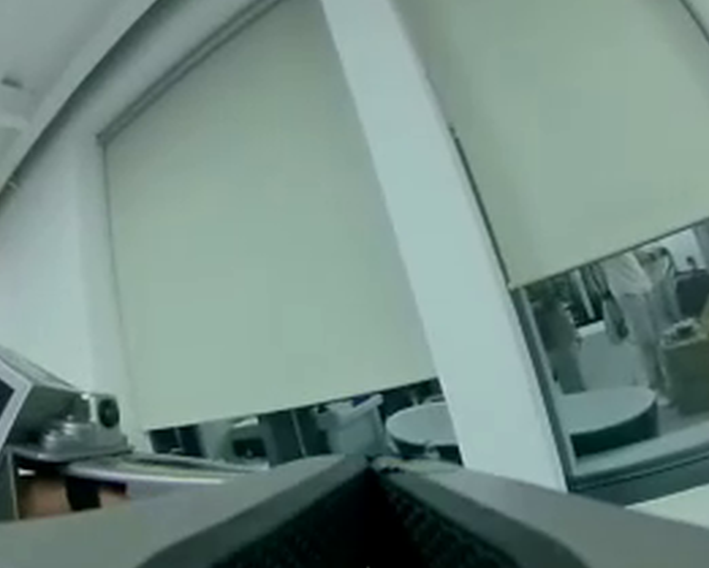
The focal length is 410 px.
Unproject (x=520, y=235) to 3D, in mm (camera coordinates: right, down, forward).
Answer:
(445, -128, 1051)

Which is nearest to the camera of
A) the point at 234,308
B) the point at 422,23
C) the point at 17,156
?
the point at 422,23

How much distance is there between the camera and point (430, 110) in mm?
1030

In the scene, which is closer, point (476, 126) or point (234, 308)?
point (476, 126)

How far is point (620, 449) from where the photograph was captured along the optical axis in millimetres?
1139

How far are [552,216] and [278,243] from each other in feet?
2.925

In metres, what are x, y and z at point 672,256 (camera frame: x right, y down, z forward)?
(0.961, -0.070, 1.058)

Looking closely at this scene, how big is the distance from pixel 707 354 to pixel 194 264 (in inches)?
73.34

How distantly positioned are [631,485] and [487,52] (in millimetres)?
1349

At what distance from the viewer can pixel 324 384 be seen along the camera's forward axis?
1324 millimetres

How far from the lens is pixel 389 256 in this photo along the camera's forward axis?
1.215 m

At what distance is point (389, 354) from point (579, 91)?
929 mm

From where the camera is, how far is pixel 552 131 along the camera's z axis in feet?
3.305

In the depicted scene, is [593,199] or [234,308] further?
[234,308]

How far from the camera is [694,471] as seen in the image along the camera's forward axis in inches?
35.98

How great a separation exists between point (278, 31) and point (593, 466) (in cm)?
196.1

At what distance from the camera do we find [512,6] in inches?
41.40

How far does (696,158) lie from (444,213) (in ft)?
2.223

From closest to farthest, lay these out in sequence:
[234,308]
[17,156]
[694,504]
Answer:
[694,504], [234,308], [17,156]

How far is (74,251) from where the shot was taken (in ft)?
6.083

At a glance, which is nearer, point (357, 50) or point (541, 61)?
point (541, 61)

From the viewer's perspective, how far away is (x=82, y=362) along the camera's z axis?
5.838 feet

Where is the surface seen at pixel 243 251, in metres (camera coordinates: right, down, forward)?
(-0.416, -0.119, 1.503)
